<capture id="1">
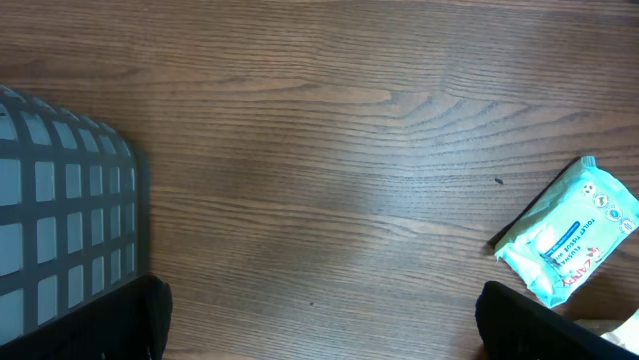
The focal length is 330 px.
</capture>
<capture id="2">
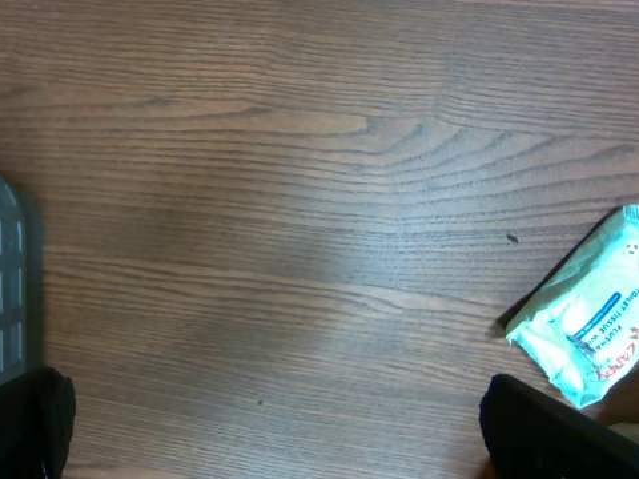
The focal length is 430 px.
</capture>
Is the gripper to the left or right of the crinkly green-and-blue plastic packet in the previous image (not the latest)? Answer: left
